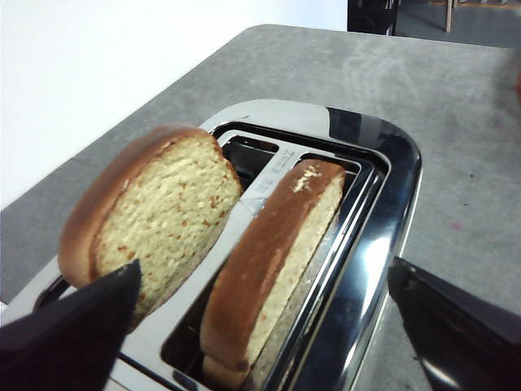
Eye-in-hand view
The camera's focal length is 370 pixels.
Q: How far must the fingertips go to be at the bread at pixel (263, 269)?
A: 0.6 cm
